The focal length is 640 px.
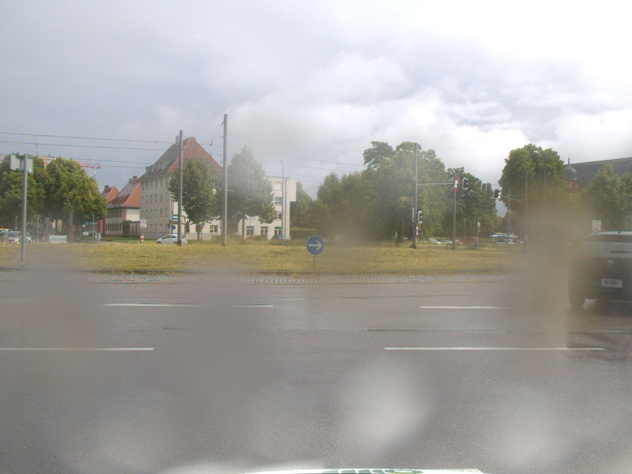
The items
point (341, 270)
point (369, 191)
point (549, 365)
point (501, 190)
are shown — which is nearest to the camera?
point (549, 365)

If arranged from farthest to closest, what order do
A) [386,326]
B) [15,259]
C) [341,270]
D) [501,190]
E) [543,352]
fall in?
[501,190], [15,259], [341,270], [386,326], [543,352]

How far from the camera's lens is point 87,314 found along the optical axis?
1097 centimetres

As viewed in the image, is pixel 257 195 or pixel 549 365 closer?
pixel 549 365

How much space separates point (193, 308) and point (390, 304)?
3888 mm

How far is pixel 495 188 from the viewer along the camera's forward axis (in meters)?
63.7

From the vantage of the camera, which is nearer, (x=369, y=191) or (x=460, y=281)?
(x=460, y=281)

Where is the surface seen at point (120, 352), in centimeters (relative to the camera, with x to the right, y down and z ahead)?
(-237, 133, 783)

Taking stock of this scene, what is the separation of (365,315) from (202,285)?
21.0 ft

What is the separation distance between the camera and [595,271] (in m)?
12.0

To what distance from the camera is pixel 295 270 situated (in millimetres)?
19053

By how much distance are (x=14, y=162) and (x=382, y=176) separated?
203 ft

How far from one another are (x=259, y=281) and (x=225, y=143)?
89.7 feet

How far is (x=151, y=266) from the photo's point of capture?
1931 cm

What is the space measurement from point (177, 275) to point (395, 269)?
266 inches

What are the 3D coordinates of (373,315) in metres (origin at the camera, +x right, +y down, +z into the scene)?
(1.02, 1.31, 11.18)

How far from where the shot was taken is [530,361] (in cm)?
752

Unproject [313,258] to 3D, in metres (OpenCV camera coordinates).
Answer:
(-0.09, 0.78, 23.75)

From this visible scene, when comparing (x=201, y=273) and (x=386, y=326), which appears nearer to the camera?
(x=386, y=326)

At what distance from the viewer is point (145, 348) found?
8116 millimetres

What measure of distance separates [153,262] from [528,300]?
12.4 meters

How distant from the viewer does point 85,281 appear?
16.3m

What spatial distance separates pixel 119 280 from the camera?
54.3ft
